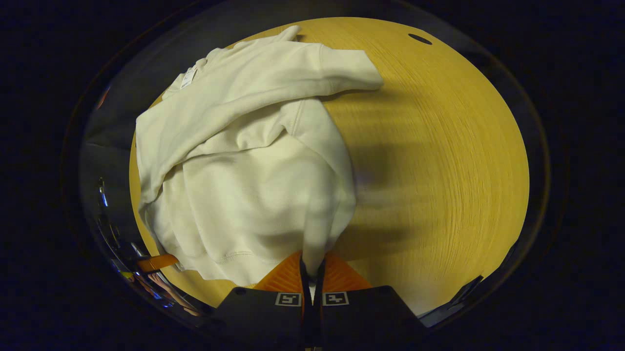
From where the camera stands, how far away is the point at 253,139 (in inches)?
5.16

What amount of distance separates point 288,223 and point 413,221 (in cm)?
11.6

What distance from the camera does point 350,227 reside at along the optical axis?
0.13 metres

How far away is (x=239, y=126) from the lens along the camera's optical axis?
0.13 m

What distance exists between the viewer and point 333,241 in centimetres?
12.7

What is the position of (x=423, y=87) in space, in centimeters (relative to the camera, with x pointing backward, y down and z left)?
(-12.1, -12.6, -13.4)

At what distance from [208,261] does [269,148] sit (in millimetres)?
181

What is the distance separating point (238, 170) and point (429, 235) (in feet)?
0.67

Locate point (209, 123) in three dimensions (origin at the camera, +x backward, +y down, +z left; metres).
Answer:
(-0.113, -0.059, 0.096)

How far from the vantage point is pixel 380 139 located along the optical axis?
0.429ft

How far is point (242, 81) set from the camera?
12.9 cm

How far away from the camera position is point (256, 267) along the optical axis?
134 millimetres

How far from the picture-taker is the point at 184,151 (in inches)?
4.69

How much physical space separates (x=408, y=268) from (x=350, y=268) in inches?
3.37

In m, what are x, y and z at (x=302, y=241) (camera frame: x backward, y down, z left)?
(-0.127, 0.061, 0.010)

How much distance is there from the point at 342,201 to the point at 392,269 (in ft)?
0.35

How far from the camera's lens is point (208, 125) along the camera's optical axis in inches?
4.44

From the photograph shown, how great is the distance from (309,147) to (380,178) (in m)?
0.07
